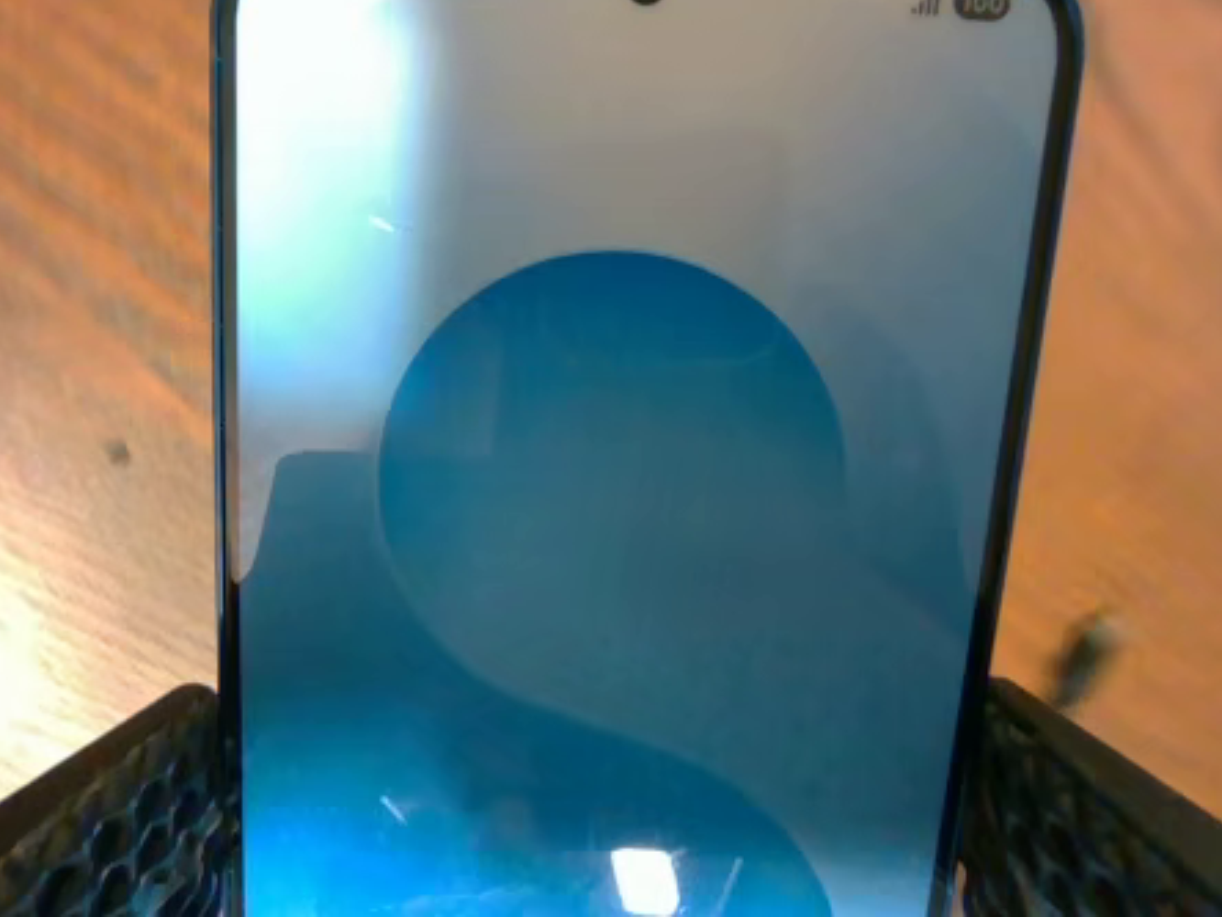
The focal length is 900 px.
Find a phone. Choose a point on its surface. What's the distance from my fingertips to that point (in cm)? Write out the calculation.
Where the fingertips would meet: at (565, 739), depth ≈ 9.5 cm
Phone: at (637, 169), depth ≈ 7.5 cm
Ahead = object depth − fingertip depth = 7.5 − 9.5 = -2.0 cm
Right of the fingertips ≈ 0.6 cm
Down from the fingertips ≈ -5.5 cm
Straight-line distance = √(ahead² + right² + down²) = √((-2.0)² + 0.6² + (-5.5)²) = 5.9 cm
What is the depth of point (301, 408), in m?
0.080
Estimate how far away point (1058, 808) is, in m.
0.071
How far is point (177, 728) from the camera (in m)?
0.084
